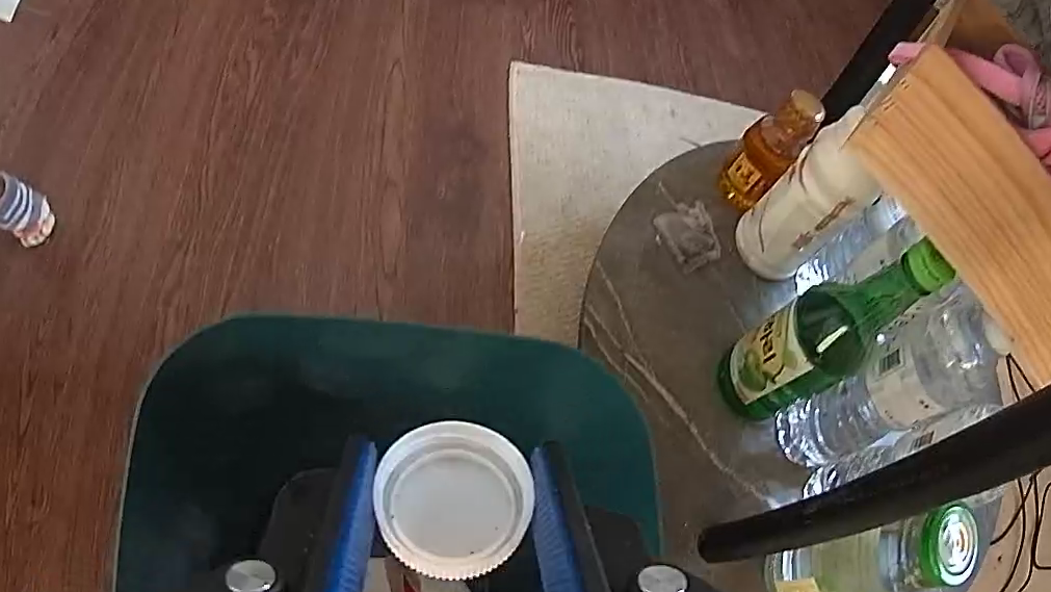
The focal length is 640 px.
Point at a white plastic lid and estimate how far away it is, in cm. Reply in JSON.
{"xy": [454, 499], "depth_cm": 11.7}
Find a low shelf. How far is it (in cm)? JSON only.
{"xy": [624, 273], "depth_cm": 47.3}
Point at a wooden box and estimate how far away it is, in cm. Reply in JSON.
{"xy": [989, 209], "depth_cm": 21.9}
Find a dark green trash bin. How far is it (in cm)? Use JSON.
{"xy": [208, 439], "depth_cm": 31.1}
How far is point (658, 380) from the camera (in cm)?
44.1
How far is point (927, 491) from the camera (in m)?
0.201
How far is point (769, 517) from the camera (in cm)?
32.1
